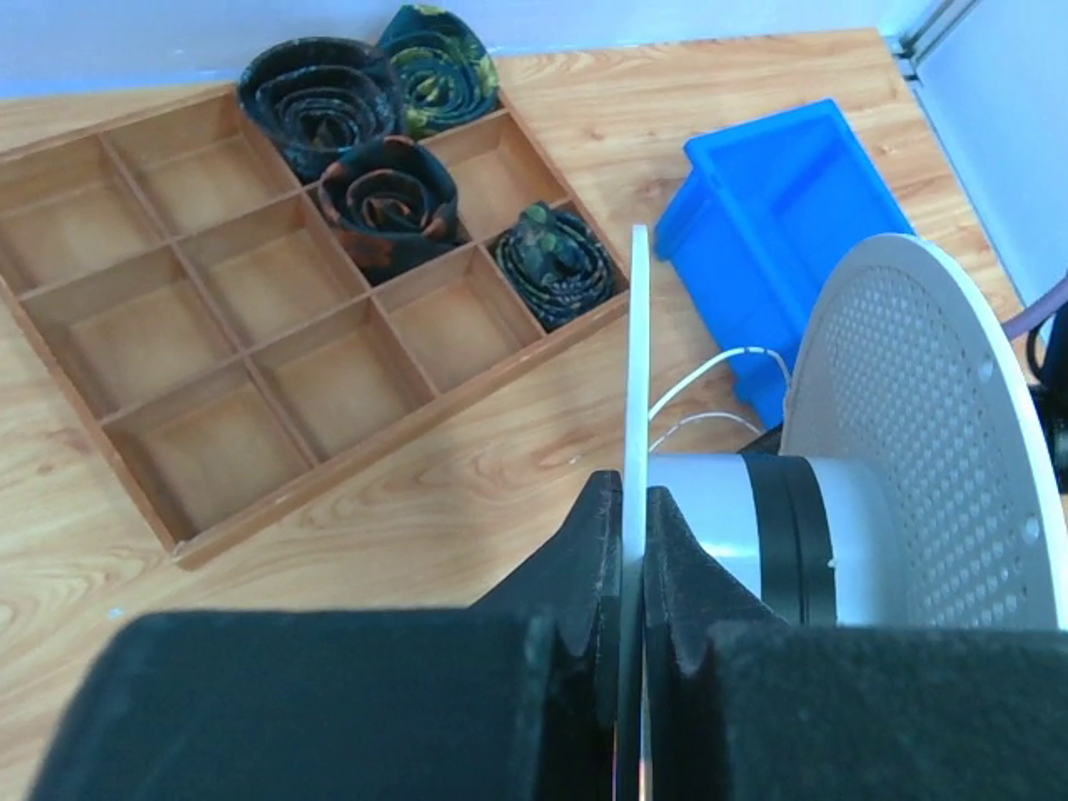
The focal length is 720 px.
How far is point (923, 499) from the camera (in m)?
0.15
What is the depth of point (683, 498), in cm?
17.4
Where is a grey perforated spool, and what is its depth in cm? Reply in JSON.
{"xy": [906, 401], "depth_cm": 16.1}
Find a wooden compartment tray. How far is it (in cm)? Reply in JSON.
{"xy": [252, 371], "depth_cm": 42.8}
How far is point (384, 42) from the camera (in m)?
0.52
